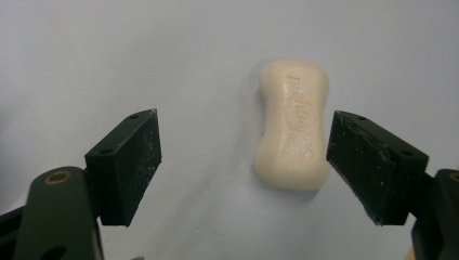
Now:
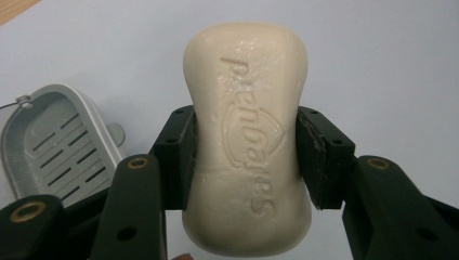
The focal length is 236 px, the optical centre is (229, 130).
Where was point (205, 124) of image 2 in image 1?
moved
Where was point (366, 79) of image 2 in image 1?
[253, 16]
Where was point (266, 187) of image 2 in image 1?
moved
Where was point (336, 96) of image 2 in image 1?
[221, 37]
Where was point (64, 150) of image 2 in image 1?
out of view
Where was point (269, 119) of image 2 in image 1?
moved
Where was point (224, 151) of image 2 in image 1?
moved
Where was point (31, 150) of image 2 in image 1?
out of view
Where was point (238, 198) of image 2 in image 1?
moved
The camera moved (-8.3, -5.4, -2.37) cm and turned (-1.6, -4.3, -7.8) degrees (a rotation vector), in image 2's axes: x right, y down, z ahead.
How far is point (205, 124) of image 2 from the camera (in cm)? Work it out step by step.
Match in image 1: it moved, so can't triangulate
Depth ≈ 8.3 cm
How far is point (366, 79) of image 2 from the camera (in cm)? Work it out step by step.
Match in image 1: (253, 16)
Lens distortion: small
Without the rotation = (253, 16) rotated by (1.6, 4.3, 7.8) degrees = (288, 12)
Shift in x = 288 - 366 = -78 px
Pixels from centre = 288 - 229 = 59 px
Depth = (focal length · move right - pixels from centre · move ahead) / shift = (236 · (-8.3) - 59 · (-2.37)) / (-78) = (-1958.8 - (-139.83)) / (-78) = -1818.97 / (-78) = 23.3 cm
